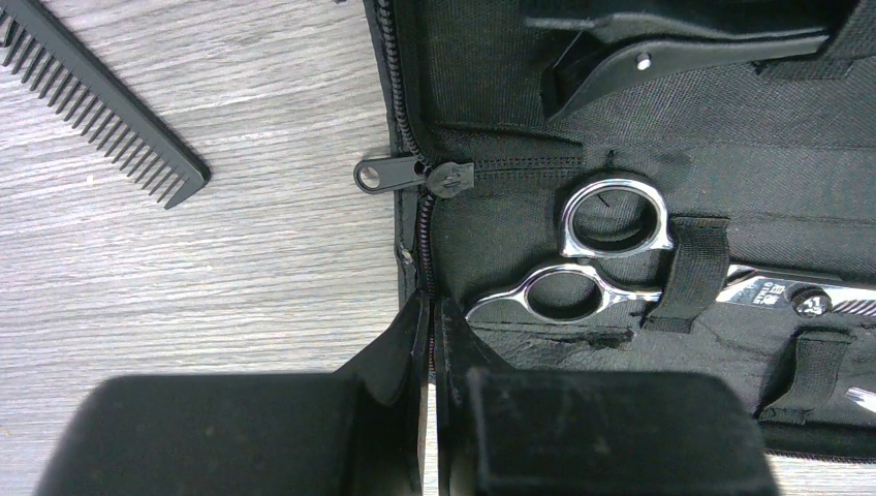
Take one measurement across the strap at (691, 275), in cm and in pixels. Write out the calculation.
Physical size ~ 1.7 cm
Edge pixels: (671, 270), (724, 284)
Apparent size = sqrt((724 - 671)**2 + (284 - 270)**2) = 55 px
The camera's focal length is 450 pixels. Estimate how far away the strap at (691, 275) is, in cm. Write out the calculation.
Distance from the camera = focal length * physical size / apparent size = 450 * 1.7 / 55 = 13.9 cm
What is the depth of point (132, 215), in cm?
15.1
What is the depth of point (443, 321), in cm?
11.1
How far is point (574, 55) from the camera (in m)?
0.106
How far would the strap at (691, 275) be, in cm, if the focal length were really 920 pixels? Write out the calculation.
Distance from the camera = focal length * physical size / apparent size = 920 * 1.7 / 55 = 28.4 cm
